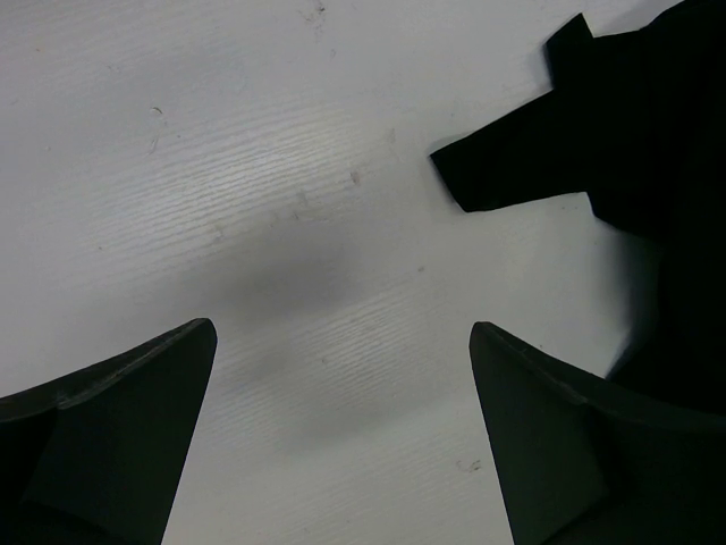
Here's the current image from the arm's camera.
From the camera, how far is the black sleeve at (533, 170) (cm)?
24.9 cm.
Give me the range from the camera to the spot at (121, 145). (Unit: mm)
212 mm.
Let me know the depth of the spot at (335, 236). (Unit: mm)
238 mm.
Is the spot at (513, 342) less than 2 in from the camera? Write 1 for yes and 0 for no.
0
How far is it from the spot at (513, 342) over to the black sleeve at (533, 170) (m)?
0.162 m.
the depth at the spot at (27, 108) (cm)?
20.2 cm.
